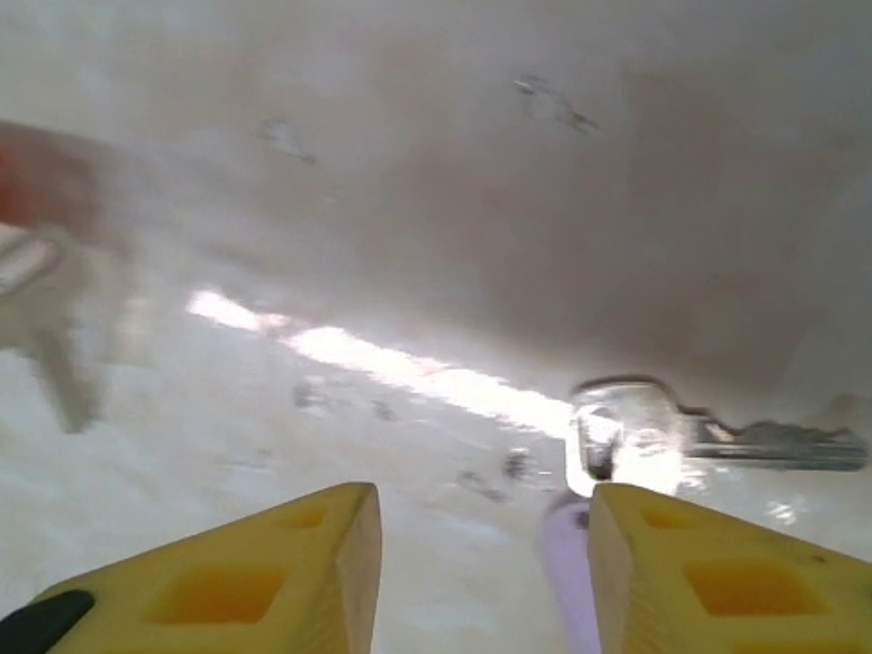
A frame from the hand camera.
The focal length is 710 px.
1. How far to the side of the end effector does the key at [22, 314] lie in cm? A rough figure will do.
11 centimeters left
2. How far must the end effector move forward until its tips are level with the key at [22, 314] in cm? A rough figure will do.
7 centimeters
